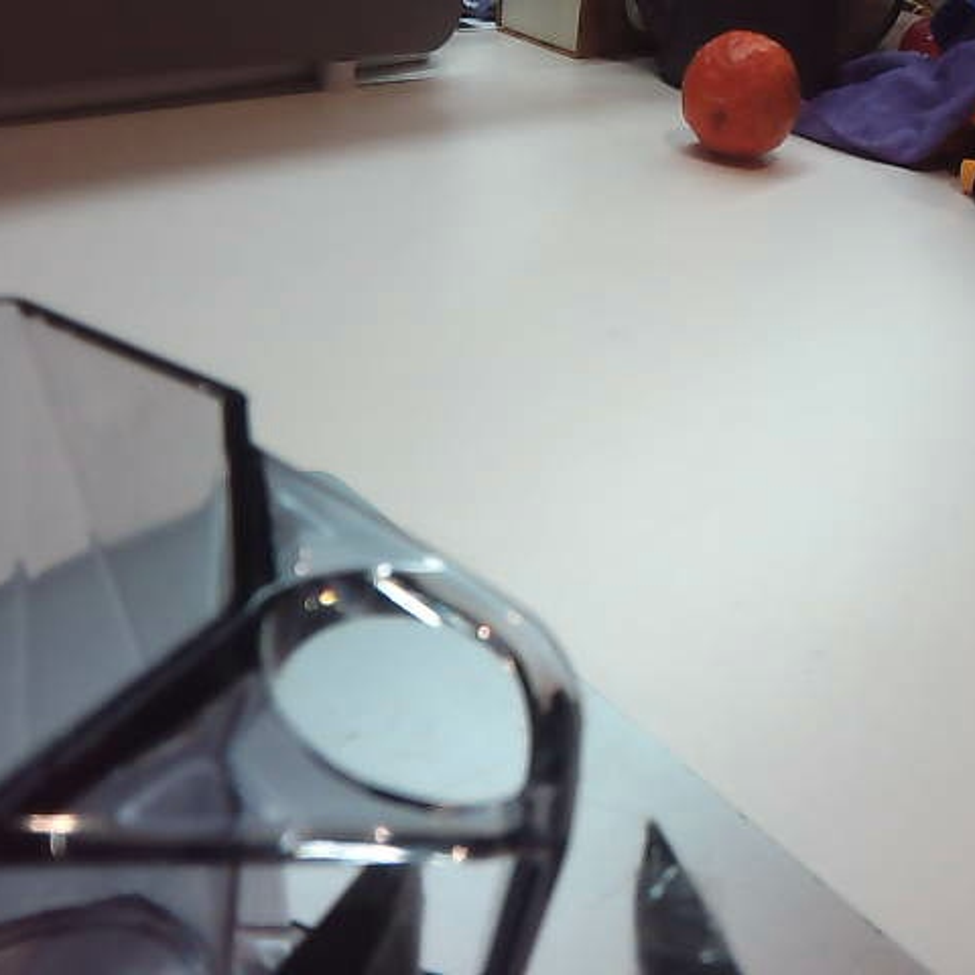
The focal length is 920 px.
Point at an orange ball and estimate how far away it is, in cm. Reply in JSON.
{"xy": [740, 92], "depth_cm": 57.9}
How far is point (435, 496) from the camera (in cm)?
28.5
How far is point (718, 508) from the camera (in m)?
0.30
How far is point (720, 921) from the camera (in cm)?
16.7
